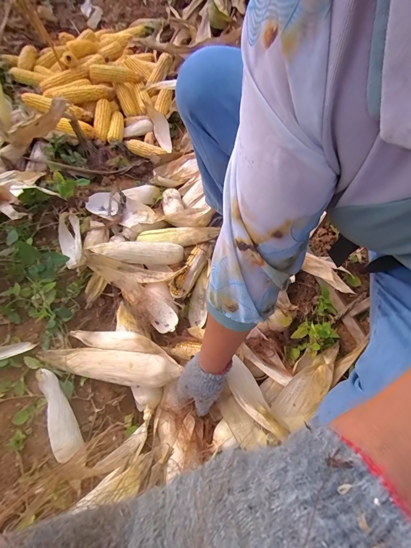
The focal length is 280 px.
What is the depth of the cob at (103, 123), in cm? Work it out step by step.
Edges: (106, 99), (97, 138)
Actual span ~ 14.9 cm
Apparent span = sqrt((106 - 97)**2 + (138 - 99)**2) = 40 px
Depth = focal length * actual span / apparent span = 280 * 14.9 / 40 = 104.3 cm
